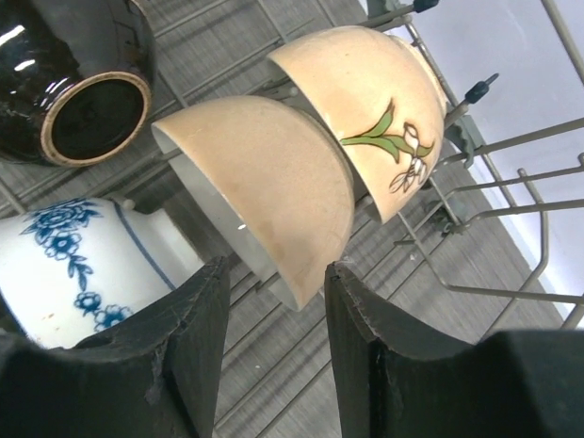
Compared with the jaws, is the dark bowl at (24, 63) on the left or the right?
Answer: Left.
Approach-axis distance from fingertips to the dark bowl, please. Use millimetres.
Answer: Roughly 57 mm.
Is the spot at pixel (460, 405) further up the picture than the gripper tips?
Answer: No.
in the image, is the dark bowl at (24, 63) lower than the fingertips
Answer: No.
